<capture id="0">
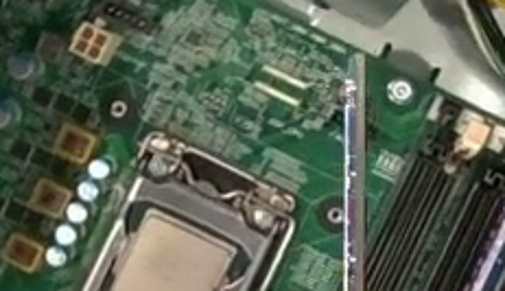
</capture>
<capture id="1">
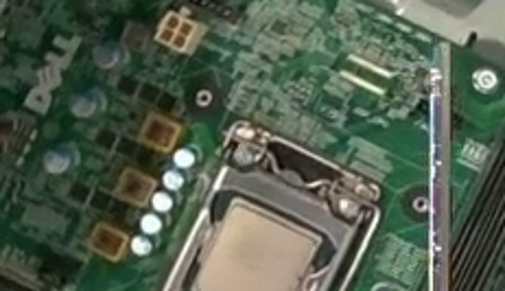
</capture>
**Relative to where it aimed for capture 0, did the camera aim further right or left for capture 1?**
Left

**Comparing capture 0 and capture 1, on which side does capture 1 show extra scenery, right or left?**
Left

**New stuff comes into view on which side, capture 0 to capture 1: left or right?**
Left

